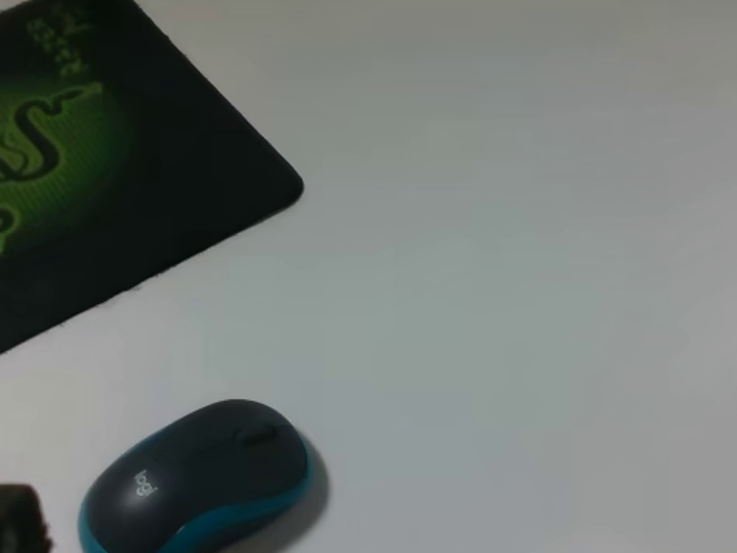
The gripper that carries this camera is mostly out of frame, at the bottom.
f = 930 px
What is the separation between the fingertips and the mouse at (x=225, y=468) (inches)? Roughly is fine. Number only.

11

